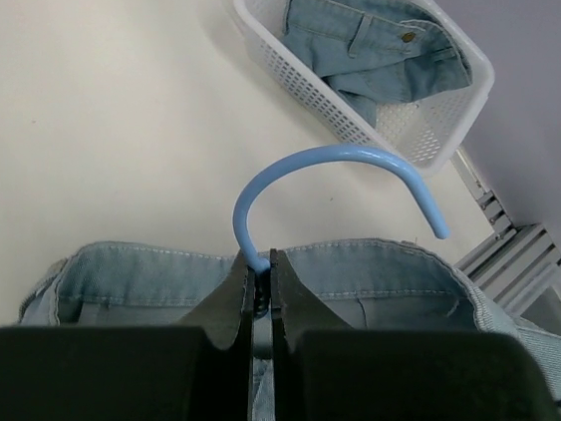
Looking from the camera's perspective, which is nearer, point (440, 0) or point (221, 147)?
point (221, 147)

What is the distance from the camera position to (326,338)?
0.034 m

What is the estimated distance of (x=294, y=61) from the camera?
478mm

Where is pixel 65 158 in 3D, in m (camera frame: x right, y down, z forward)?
(-0.260, -0.063, 0.459)

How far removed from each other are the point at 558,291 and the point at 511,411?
801mm

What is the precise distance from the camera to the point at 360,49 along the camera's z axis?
0.537 metres

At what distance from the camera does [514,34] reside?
584 mm

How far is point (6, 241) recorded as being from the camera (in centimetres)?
41.9

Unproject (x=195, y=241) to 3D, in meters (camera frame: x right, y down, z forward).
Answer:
(-0.107, 0.040, 0.487)

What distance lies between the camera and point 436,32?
55.0 cm

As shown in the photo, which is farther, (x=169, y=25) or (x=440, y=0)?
(x=440, y=0)

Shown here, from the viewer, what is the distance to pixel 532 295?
0.650m

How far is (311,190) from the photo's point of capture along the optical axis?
56.0cm

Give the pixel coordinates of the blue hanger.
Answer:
(337,153)

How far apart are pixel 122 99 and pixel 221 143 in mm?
140

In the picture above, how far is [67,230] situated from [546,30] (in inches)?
27.09

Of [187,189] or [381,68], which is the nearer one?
[187,189]

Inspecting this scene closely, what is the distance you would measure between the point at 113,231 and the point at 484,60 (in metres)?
0.585
